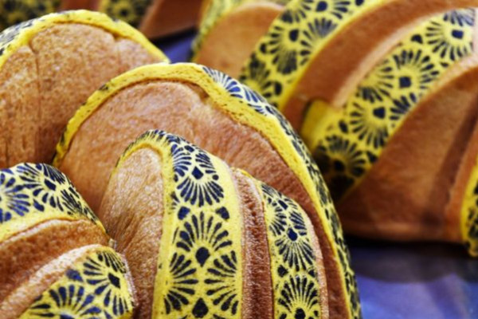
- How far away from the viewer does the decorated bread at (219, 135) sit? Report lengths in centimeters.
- It's 34.9 cm away.
